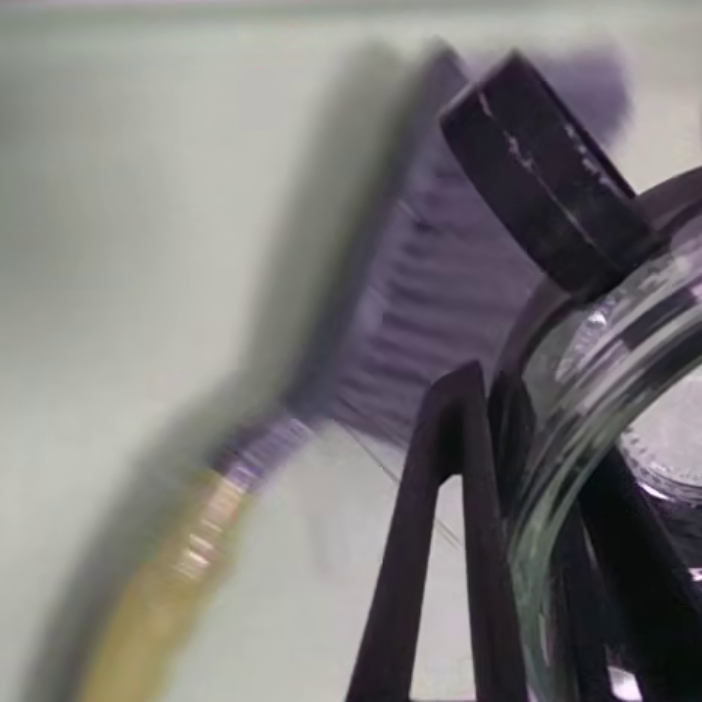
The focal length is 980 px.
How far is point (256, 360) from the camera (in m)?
0.334
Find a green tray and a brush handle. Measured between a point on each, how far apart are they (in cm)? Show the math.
Green tray: at (100, 157), depth ≈ 31.9 cm
Brush handle: at (166, 594), depth ≈ 29.5 cm
Gap across the image ≈ 14.3 cm
Depth gap = 31.9 - 29.5 = 2.4 cm
Distance = √(gap across the image² + depth gap²) = √(14.3² + 2.4²) = 14.5 cm
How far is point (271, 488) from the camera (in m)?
0.334
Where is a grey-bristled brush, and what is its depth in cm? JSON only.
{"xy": [440, 277], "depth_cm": 31.0}
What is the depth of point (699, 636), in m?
0.070
